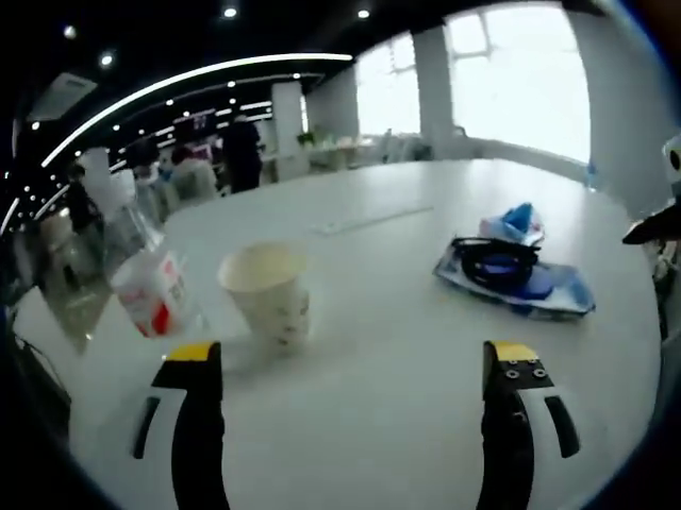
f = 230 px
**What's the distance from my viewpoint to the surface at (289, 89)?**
439 centimeters

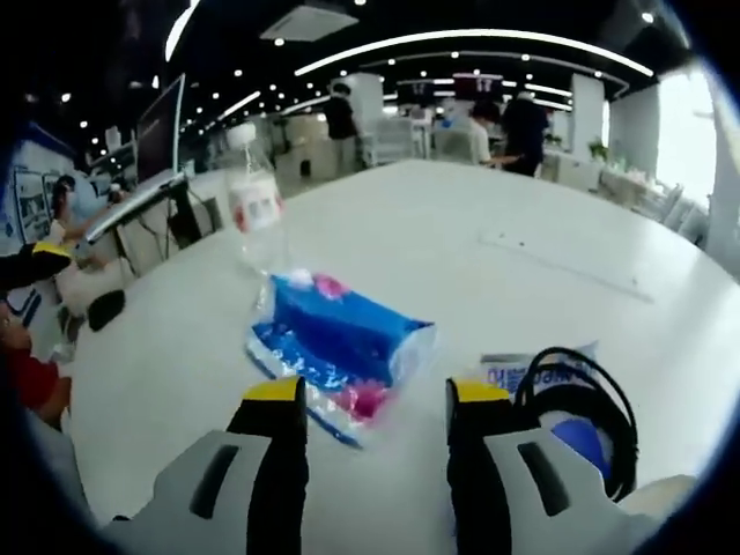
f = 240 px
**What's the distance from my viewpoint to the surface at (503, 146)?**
202 centimeters

